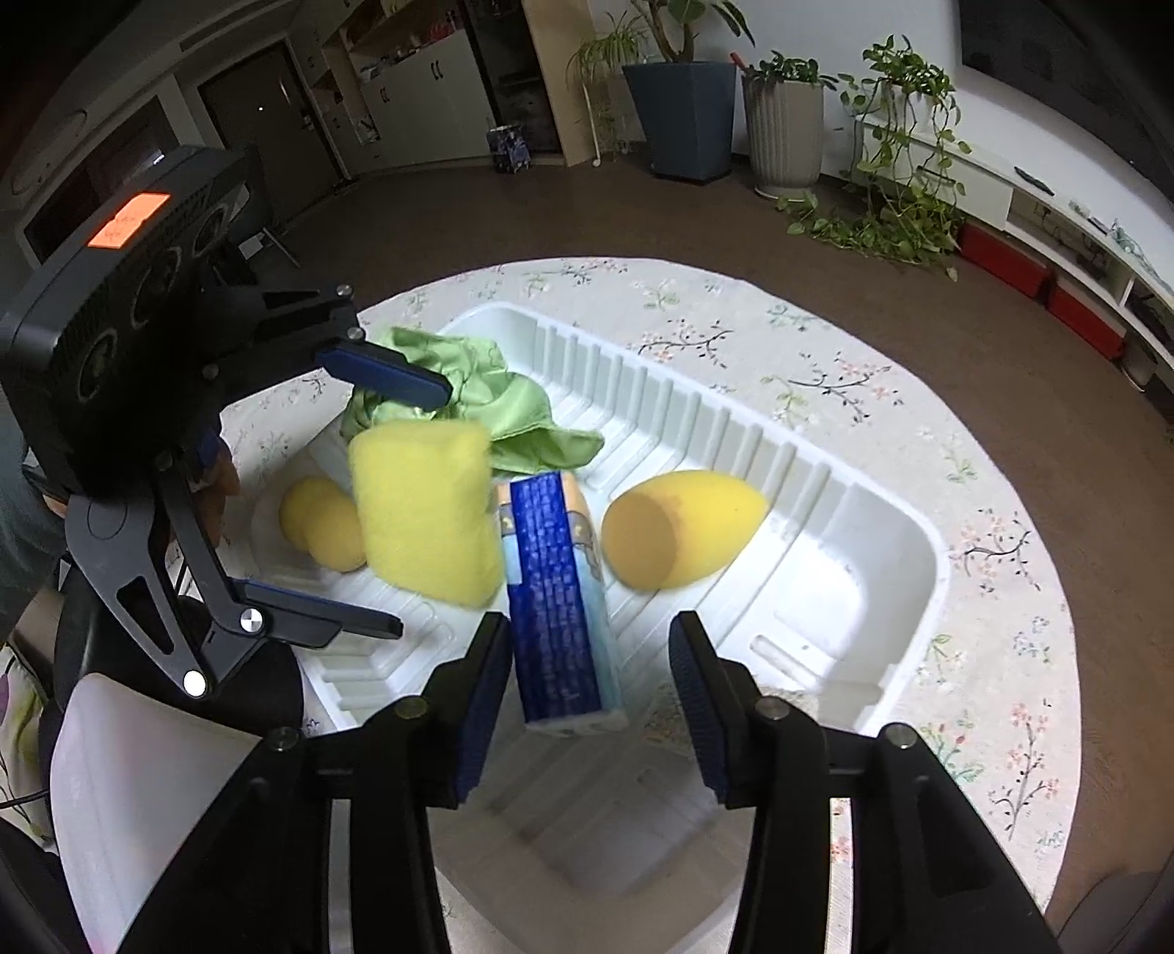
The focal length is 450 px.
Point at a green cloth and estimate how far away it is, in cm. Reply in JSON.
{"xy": [495, 395], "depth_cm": 19.1}
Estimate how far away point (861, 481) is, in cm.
14.2
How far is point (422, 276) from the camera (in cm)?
138.8
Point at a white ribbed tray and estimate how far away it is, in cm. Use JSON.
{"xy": [588, 846], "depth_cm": 12.3}
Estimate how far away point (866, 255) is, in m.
0.993
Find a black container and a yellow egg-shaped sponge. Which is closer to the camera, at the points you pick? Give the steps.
Black container: pixel (703, 144), depth ≈ 123.1 cm
Yellow egg-shaped sponge: pixel (679, 525), depth ≈ 13.9 cm
Comparison: 13.9 < 123.1
Closer to the camera: yellow egg-shaped sponge
